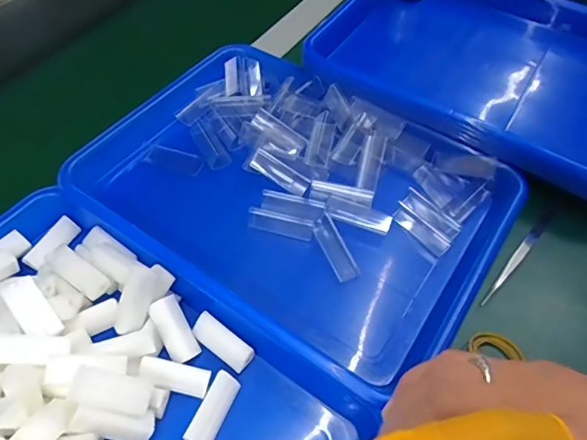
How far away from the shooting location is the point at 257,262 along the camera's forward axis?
1.223 ft

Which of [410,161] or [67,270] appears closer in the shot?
[67,270]

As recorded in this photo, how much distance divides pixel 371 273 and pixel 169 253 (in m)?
0.154

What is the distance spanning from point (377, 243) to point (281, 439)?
16.7 centimetres

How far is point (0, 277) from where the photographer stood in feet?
1.126

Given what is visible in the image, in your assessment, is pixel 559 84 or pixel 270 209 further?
pixel 559 84

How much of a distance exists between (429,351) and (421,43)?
1.343 ft

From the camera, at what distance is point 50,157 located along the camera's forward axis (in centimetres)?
177.4

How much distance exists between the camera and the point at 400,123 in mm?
430

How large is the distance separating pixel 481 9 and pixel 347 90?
0.811 feet

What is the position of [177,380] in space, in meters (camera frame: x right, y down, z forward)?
(-0.076, 0.105, 0.308)

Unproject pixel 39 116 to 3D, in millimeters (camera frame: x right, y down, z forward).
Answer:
(-978, -400, 1804)

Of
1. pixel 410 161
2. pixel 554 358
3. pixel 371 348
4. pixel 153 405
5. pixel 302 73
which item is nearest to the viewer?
pixel 153 405

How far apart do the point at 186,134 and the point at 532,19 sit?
425mm

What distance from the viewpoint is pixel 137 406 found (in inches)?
11.07

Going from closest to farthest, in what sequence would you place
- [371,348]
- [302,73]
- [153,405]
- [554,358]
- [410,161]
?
1. [153,405]
2. [371,348]
3. [554,358]
4. [410,161]
5. [302,73]

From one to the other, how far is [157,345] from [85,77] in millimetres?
2094

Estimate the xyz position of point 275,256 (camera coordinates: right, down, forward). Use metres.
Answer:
(-0.015, 0.030, 0.379)

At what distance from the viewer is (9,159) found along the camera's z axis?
1723 millimetres

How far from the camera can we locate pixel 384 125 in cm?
43.7

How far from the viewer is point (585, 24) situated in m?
0.527

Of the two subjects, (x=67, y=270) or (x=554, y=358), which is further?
(x=554, y=358)

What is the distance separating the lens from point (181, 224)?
38.9 centimetres
